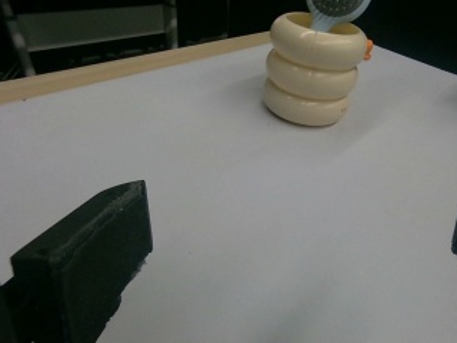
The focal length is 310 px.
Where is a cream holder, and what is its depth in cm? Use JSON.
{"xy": [313, 60], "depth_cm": 29.6}
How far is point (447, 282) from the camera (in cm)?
21.8
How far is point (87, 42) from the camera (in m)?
1.511
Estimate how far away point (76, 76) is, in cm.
40.2
